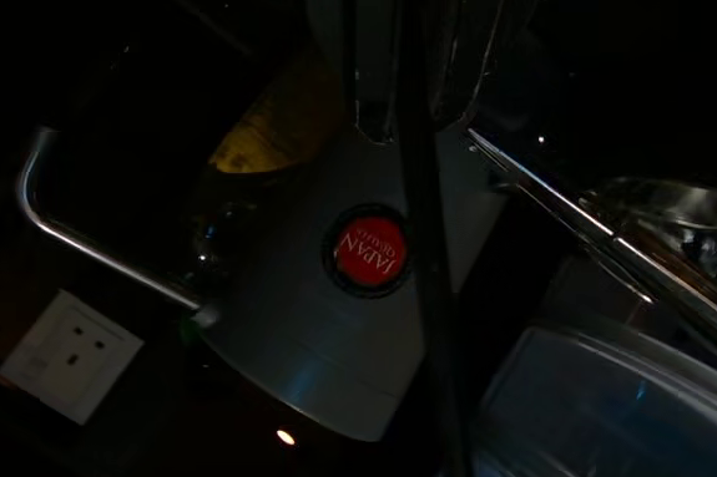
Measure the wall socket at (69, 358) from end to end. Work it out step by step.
Physical size ≈ 8.1 cm
Edges: (41, 399), (100, 314)
Size in the image = √((100 − 41)² + (399 − 314)²) = 103 px
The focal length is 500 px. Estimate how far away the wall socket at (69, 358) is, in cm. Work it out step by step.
Depth = focal length × physical size / size in the image = 500 × 8.1 / 103 = 39.3 cm
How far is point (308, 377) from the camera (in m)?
0.235
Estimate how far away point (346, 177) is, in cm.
24.7
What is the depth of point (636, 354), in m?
0.308
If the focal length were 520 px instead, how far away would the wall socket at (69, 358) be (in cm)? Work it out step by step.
Depth = focal length × physical size / size in the image = 520 × 8.1 / 103 = 40.9 cm
